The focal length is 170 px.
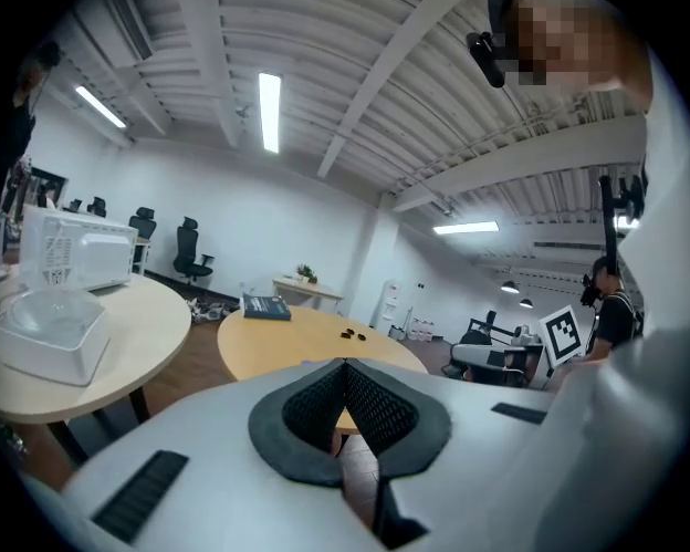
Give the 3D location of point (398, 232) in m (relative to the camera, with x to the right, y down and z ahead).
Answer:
(1.237, -0.998, 3.687)

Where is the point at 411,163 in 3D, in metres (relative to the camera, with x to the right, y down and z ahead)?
(1.031, -1.745, 2.190)

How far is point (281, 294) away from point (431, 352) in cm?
349.5

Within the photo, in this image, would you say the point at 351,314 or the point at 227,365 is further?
the point at 351,314

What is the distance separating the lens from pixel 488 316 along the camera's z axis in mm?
3465

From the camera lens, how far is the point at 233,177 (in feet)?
7.825

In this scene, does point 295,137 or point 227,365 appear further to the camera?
point 295,137

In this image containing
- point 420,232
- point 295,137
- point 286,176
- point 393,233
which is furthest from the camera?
point 420,232

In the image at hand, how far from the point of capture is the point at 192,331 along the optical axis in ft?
4.638

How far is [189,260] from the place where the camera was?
2.059 m

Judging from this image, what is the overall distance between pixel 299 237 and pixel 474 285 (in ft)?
18.647

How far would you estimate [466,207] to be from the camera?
2671 millimetres

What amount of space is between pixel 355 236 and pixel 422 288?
2258 millimetres

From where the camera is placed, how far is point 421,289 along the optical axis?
4093mm

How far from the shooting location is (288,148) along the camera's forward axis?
2.585 meters

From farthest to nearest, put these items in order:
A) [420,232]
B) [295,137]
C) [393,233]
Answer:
1. [420,232]
2. [393,233]
3. [295,137]

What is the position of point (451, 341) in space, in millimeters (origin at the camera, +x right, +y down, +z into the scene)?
(3537, 2164, 4777)

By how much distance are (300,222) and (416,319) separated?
140.54 inches

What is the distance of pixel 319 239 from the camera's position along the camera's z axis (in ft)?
10.198

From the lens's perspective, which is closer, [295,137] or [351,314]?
[295,137]

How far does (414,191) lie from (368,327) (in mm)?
2617

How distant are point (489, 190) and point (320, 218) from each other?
2960mm

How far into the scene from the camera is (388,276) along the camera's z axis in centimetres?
373.7
